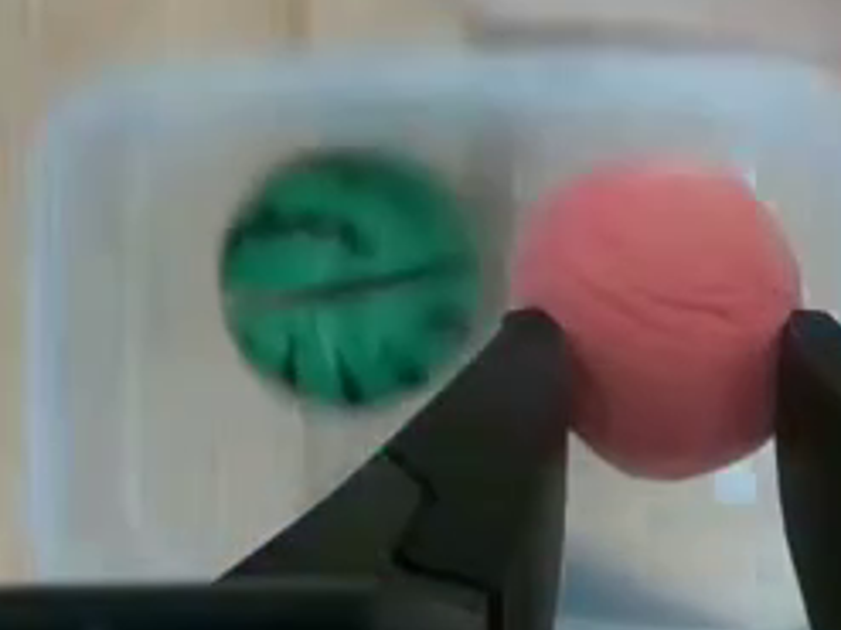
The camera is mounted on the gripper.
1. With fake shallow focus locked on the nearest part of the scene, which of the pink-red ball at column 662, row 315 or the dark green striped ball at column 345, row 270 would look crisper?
the pink-red ball
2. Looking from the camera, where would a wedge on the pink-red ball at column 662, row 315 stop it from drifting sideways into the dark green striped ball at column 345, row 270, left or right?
left
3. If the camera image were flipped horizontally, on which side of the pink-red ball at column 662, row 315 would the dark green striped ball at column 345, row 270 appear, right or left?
right
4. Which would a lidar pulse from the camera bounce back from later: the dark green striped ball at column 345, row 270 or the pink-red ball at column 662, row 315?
the dark green striped ball
